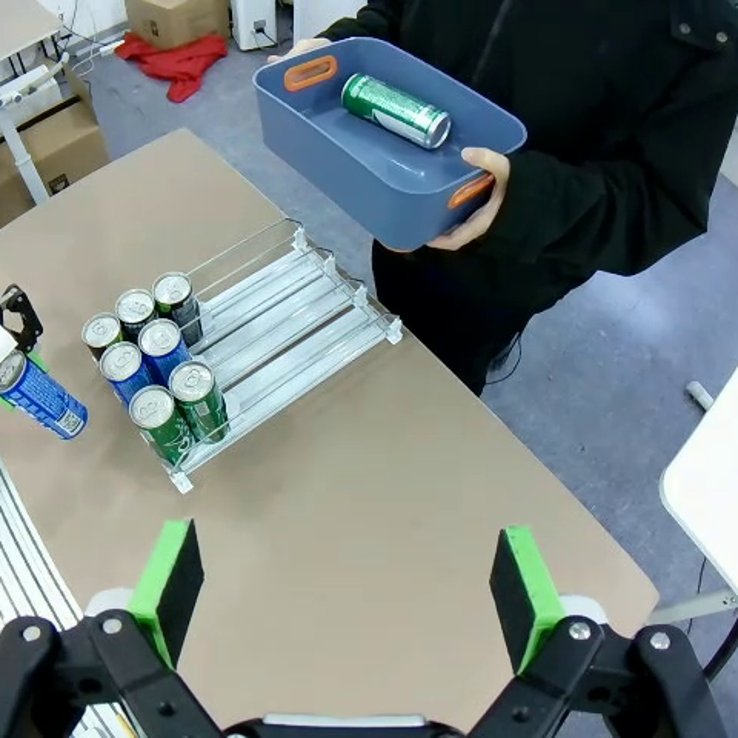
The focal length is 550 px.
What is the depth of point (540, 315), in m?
1.901
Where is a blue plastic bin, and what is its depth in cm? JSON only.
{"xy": [418, 206], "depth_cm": 50.3}
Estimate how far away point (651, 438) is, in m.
1.683
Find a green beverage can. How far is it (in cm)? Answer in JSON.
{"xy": [156, 414], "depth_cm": 58.2}
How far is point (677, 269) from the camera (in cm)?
204.0
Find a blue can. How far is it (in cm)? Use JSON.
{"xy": [19, 380], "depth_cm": 51.0}
